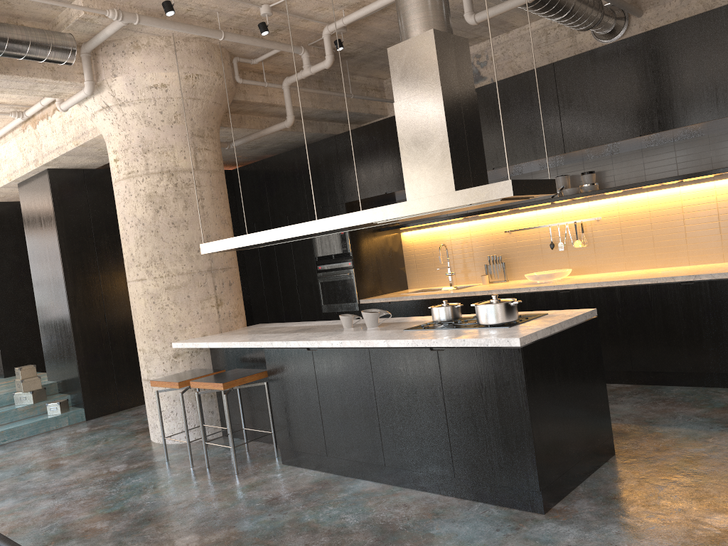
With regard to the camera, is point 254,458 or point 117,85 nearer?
point 254,458

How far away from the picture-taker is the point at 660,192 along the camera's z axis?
6.29m

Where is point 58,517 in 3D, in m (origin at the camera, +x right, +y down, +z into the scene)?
(-2.09, 1.68, 4.32)

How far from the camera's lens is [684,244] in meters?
6.19

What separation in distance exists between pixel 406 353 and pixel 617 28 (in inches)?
175

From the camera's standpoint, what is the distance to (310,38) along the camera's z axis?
6541mm

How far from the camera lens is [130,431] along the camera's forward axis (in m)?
6.61

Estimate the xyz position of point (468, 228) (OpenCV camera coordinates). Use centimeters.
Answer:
(131, -55, 785)

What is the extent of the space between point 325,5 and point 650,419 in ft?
14.5

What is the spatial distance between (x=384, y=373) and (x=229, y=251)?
243cm

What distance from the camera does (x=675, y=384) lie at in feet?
17.9

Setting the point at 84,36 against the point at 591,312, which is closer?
the point at 591,312

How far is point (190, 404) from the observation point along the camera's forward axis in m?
5.83

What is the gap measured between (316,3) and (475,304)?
11.0 ft

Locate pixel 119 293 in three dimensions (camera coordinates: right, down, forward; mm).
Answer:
(-3074, 254, 7912)

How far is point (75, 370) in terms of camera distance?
7515mm

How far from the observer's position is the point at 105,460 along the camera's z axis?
5629mm

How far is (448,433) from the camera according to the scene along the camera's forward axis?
368cm

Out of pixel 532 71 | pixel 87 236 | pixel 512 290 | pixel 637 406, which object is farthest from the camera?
pixel 87 236

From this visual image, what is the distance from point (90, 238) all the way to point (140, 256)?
2.27 metres

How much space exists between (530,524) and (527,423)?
1.67ft

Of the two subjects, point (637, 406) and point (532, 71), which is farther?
point (532, 71)

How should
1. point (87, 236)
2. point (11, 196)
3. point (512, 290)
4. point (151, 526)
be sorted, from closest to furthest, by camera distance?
point (151, 526) → point (512, 290) → point (87, 236) → point (11, 196)
